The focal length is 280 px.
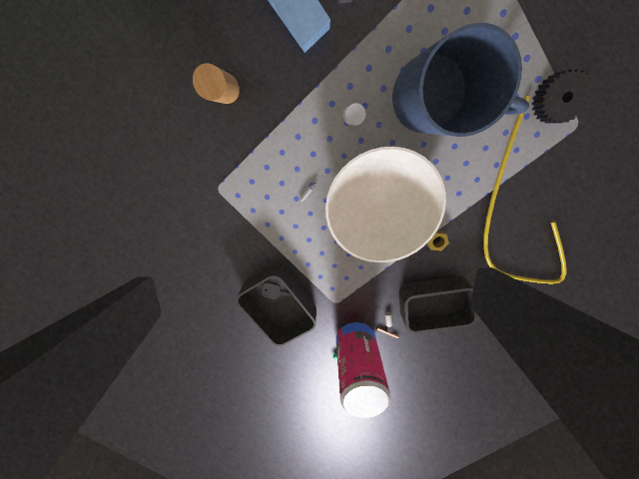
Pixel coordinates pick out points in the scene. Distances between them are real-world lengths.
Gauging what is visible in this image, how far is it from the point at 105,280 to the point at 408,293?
0.464 metres

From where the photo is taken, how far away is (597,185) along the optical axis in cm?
38.2

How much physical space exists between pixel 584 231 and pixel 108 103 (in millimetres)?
658

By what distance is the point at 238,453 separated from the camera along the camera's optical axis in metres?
0.598

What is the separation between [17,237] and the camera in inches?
16.27

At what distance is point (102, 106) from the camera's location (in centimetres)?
34.7

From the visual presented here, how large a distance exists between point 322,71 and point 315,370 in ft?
1.533

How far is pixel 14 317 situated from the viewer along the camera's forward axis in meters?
0.468

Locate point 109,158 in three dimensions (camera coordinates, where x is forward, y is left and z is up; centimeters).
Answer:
(37.1, 27.4, 10.6)

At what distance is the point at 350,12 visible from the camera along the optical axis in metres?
0.311

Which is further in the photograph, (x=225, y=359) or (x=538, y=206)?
(x=225, y=359)

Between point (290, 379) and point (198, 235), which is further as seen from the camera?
point (290, 379)

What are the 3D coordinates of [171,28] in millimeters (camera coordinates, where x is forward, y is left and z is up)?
(317, 166, 236)

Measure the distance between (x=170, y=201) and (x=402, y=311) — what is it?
375 millimetres

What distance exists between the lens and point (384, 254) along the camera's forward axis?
373mm

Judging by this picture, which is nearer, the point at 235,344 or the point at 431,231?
the point at 431,231

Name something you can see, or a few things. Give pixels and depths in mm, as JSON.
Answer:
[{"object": "mug", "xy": [461, 83], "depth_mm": 331}, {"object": "tray", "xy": [280, 310], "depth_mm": 457}, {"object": "plug", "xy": [308, 191], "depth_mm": 377}, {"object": "bowl", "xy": [385, 205], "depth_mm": 387}, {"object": "block", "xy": [303, 20], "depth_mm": 288}, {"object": "cylinder", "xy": [354, 114], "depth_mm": 316}]

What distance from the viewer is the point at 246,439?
0.581m
